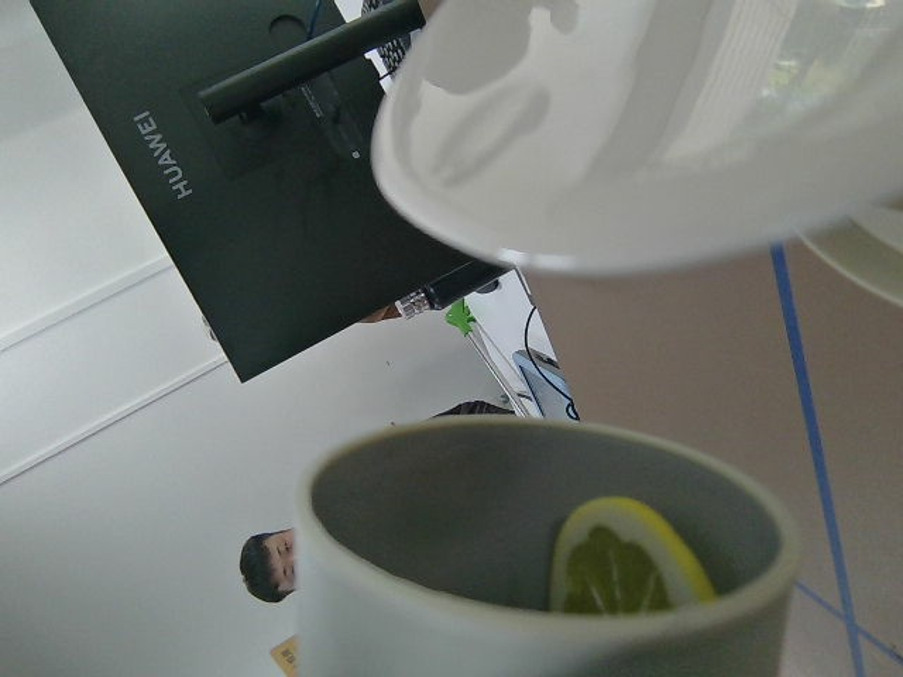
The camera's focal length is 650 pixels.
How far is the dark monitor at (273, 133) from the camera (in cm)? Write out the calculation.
True size ≈ 31.8 cm
Endpoints: (141, 207), (378, 75)
Size in the image = √((378 - 141)² + (207 - 75)²) = 271 px
Distance = focal length · true size / size in the image = 650 · 31.8 / 271 = 76.3 cm
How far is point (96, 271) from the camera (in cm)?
235.3
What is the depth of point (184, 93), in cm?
75.0
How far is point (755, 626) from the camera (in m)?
0.10
